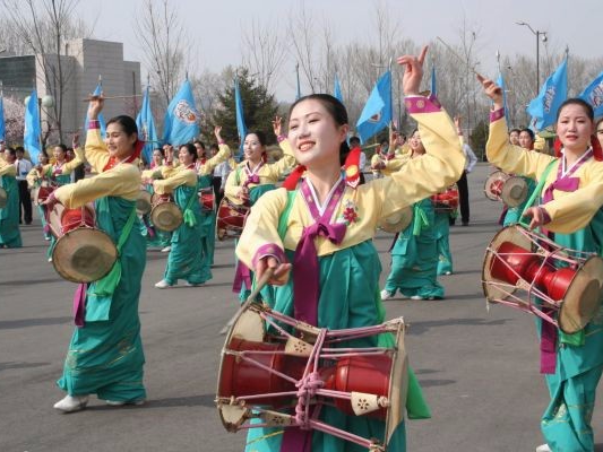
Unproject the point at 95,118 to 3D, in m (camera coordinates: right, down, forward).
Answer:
(-1.52, -0.80, 7.23)

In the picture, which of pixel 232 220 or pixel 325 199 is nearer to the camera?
pixel 325 199

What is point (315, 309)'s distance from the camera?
3.63 m

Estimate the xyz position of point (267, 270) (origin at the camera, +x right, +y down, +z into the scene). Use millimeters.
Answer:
(-114, 150, 3284)

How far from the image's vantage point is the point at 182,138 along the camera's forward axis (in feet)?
60.8

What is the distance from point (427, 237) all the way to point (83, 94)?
46.7m

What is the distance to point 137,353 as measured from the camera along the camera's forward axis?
6.53 metres

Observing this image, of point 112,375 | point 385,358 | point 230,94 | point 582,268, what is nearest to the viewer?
point 385,358

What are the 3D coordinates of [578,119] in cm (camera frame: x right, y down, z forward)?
(155, -60, 543)

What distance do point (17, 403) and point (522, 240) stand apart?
351 cm

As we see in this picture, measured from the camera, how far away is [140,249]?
6739 mm

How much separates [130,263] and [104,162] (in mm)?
918

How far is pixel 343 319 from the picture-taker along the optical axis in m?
3.65

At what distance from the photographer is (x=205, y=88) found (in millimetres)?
60891

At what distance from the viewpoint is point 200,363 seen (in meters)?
7.53

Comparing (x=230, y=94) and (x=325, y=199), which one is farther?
(x=230, y=94)

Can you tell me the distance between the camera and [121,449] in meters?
5.45

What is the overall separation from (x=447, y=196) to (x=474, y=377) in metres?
5.70

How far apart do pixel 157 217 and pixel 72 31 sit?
26189mm

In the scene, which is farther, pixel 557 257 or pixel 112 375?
pixel 112 375

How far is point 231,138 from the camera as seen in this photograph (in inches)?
1587

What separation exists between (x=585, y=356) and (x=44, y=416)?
3.33m

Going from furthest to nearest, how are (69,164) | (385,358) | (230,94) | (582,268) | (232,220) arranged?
(230,94)
(69,164)
(232,220)
(582,268)
(385,358)
